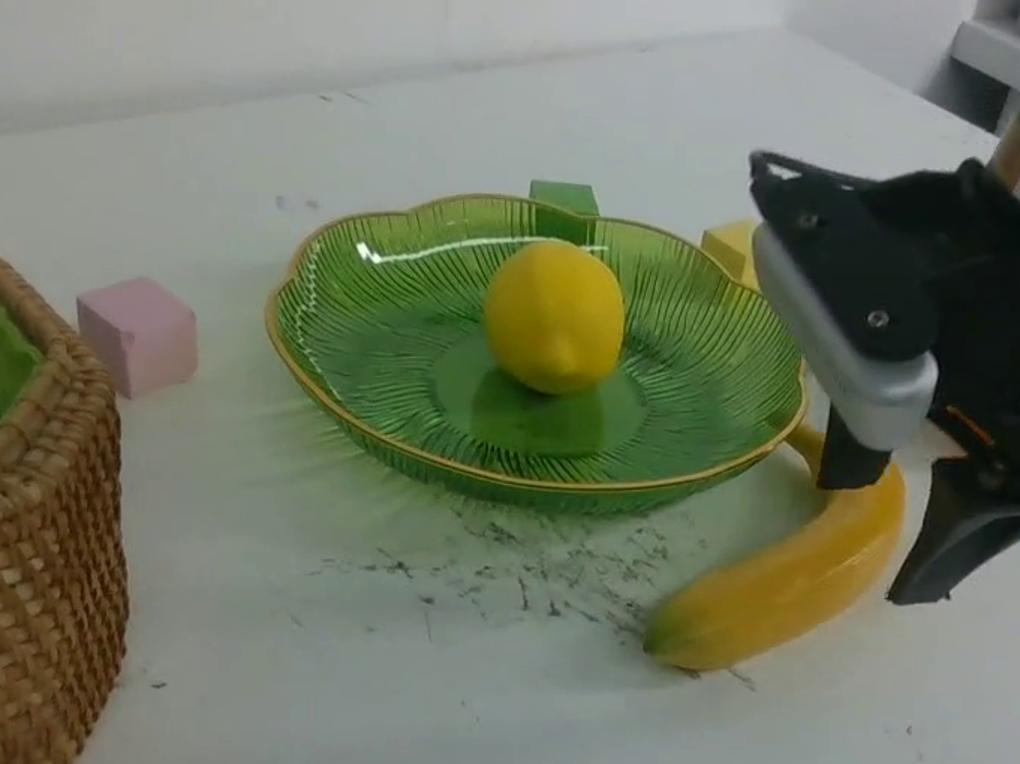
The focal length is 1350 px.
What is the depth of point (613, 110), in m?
0.955
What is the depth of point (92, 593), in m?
0.411
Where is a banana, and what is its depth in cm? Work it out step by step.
Pixel: (758, 601)
Edges: (764, 549), (815, 627)
Span in the image = √((815 - 764)² + (627 - 549)²) = 93 px
True span ≈ 3.7 cm
Depth = focal length · true span / span in the image = 1350 · 3.7 / 93 = 53.7 cm
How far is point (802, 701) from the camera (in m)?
0.539
